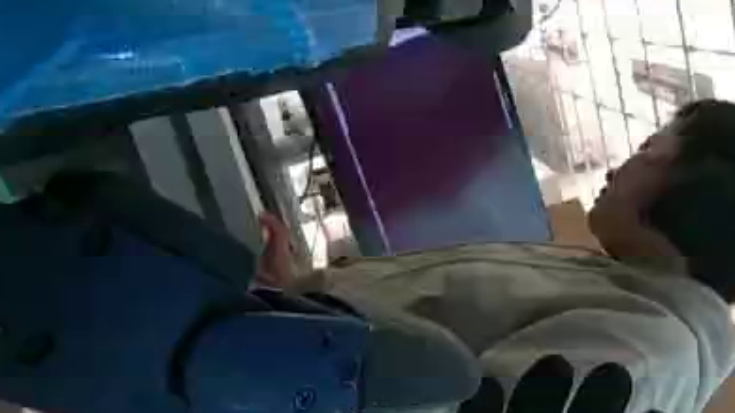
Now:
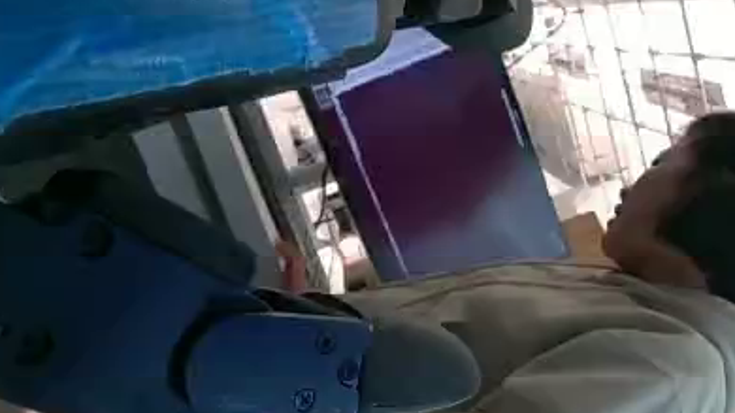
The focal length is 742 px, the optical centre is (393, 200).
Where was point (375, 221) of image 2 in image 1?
[362, 199]
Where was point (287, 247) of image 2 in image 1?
[271, 219]
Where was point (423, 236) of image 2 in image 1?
[408, 215]
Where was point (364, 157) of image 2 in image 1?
[353, 136]
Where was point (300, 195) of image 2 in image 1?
[286, 168]
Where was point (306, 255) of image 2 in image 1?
[290, 228]
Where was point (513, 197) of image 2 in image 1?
[500, 180]
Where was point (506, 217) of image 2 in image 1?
[491, 200]
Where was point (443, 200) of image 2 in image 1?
[430, 182]
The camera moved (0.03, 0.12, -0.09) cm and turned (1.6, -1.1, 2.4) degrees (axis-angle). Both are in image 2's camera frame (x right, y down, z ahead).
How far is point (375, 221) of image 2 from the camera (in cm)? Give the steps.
Same point in image 1: (362, 199)
Lens distortion: small
Corrected for the turn = (362, 199) rotated by (-1.6, 1.1, -2.4) degrees = (377, 221)
Disparity in x = 377 - 375 = 2 px, too small to triangulate
Estimated depth ≈ 130.4 cm
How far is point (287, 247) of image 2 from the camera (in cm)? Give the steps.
Same point in image 1: (271, 219)
Lens distortion: small
Corrected for the turn = (271, 219) rotated by (-1.6, 1.1, -2.4) degrees = (287, 244)
Disparity in y = 244 - 247 = -3 px, too small to triangulate
Estimated depth ≈ 120.1 cm
